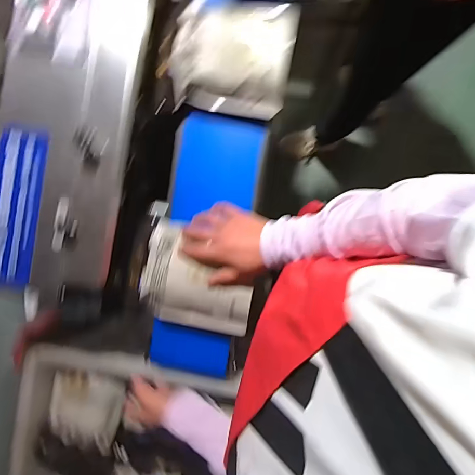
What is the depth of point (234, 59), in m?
0.500
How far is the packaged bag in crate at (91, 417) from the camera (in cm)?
67.9
